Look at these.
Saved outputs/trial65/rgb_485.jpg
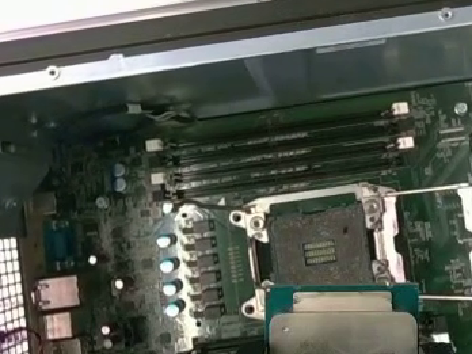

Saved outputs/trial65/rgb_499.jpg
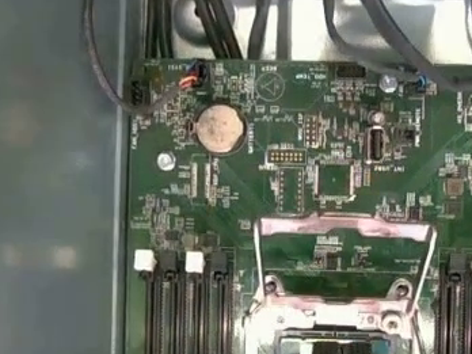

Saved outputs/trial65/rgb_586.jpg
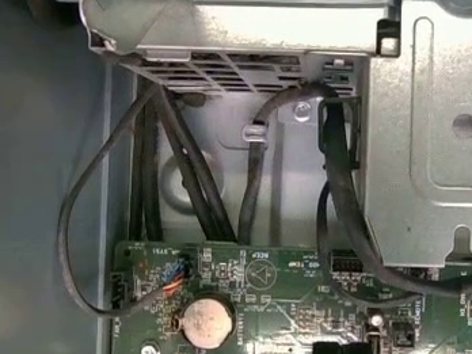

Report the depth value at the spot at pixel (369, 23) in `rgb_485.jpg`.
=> 179 mm, roughly.
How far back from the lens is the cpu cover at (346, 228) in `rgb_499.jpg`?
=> Somewhere near 216 mm.
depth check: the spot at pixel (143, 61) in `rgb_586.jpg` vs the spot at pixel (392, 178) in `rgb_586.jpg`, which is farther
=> That's the spot at pixel (143, 61) in `rgb_586.jpg`.
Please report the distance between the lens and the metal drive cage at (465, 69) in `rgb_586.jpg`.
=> About 127 mm.
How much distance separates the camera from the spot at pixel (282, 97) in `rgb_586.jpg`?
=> Approximately 209 mm.
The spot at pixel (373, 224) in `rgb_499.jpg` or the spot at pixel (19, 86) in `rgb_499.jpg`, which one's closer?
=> The spot at pixel (19, 86) in `rgb_499.jpg` is closest.
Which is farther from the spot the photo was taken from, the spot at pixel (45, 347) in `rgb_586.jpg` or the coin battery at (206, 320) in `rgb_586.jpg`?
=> The coin battery at (206, 320) in `rgb_586.jpg` lies farther out.
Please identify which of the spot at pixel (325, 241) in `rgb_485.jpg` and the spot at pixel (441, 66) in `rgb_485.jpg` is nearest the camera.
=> The spot at pixel (441, 66) in `rgb_485.jpg`, I think.
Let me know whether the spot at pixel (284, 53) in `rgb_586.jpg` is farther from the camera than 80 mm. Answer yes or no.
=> Yes
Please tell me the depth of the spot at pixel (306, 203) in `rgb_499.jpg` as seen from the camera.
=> 228 mm, roughly.
